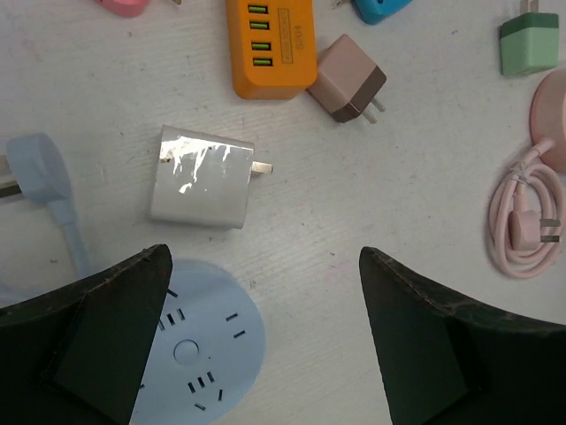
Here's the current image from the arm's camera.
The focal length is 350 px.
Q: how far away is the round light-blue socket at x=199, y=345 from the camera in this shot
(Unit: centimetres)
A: 21.2 centimetres
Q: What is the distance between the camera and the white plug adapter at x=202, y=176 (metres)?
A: 0.207 metres
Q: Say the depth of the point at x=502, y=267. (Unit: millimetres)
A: 319 millimetres
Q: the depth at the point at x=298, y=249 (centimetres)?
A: 26.1 centimetres
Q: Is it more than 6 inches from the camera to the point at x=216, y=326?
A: Yes
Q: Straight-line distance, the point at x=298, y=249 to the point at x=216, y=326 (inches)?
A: 3.3 inches
